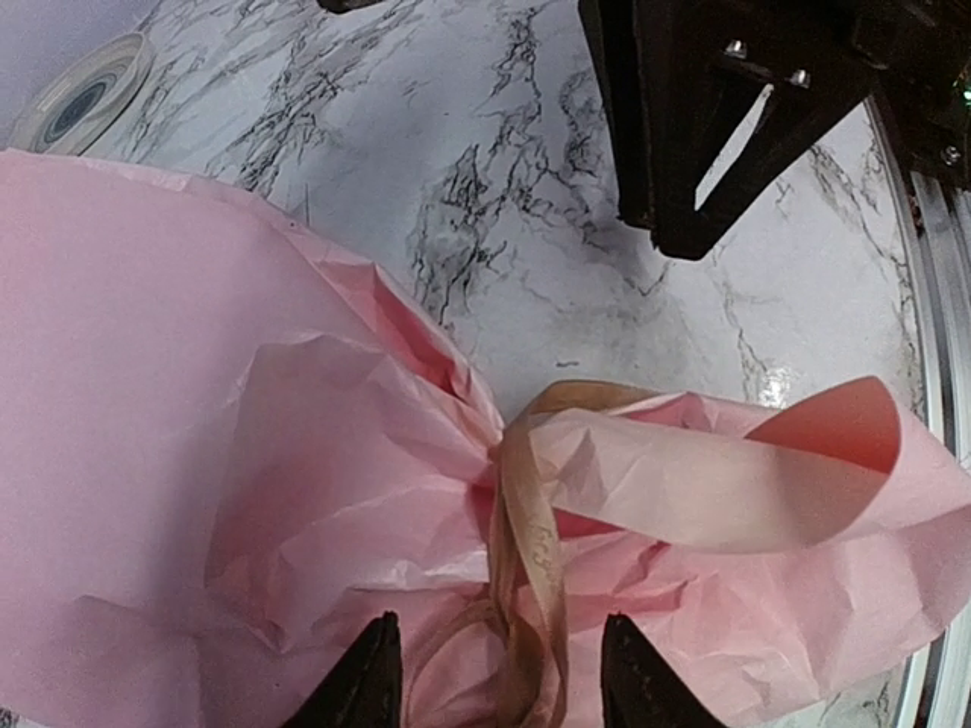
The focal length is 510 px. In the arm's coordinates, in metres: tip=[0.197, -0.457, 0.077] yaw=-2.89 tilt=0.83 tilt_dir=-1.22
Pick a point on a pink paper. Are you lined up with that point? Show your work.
Pink paper: pixel (248, 440)
Going straight down, the gripper lands at: (510, 628)
Error right in the image ≈ -0.059 m
Error up in the image ≈ 0.043 m
Image right, in the arm's axes = (cos(yaw), sin(yaw)) = (cos(-2.89), sin(-2.89)) = (-0.969, -0.249)
Image up, in the arm's axes = (-sin(yaw), cos(yaw)) = (0.249, -0.969)
Move = error right · image right + error up · image up = -0.059 · (-0.969, -0.249) + 0.043 · (0.249, -0.969) = (0.068, -0.027) m
New position = tip + move = (0.197, -0.457) + (0.068, -0.027) = (0.265, -0.484) m
Length of the move = √(0.068² + (-0.027)²) = 0.073 m
Lined up (within 0.02 m)? 0.073 ≥ 0.02, so no
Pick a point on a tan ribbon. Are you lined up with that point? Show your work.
Tan ribbon: pixel (524, 537)
Going straight down, the gripper lands at: (510, 628)
Error right in the image ≈ 0.005 m
Error up in the image ≈ 0.023 m
Image right, in the arm's axes = (cos(yaw), sin(yaw)) = (cos(-2.89), sin(-2.89)) = (-0.969, -0.249)
Image up, in the arm's axes = (-sin(yaw), cos(yaw)) = (0.249, -0.969)
Move = error right · image right + error up · image up = 0.005 · (-0.969, -0.249) + 0.023 · (0.249, -0.969) = (0.001, -0.024) m
New position = tip + move = (0.197, -0.457) + (0.001, -0.024) = (0.198, -0.481) m
Length of the move = √(0.001² + (-0.024)²) = 0.024 m
Lined up (within 0.02 m)? 0.024 ≥ 0.02, so no
